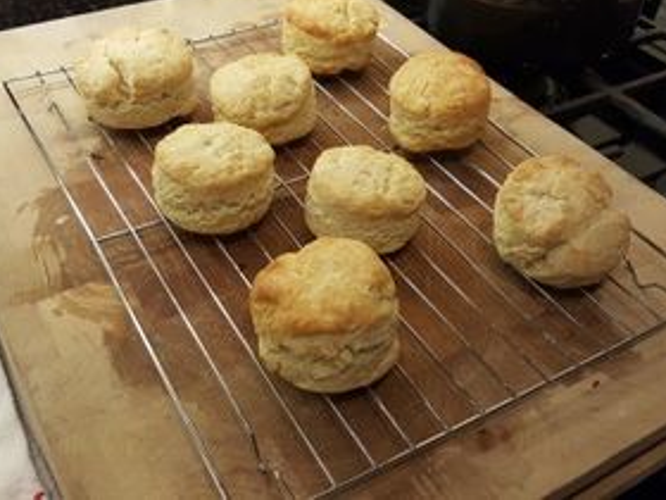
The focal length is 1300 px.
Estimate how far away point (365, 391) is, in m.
0.612
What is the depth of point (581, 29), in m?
0.784
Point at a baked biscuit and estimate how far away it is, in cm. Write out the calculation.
Pixel: (327, 315)
Opposite edges: (300, 251), (355, 386)
Size in the image = sqrt((355 - 300)**2 + (386 - 251)**2) = 146 px
Real size ~ 6.8 cm
Depth = focal length * real size / size in the image = 1300 * 6.8 / 146 = 60.5 cm
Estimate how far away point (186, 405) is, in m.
0.597
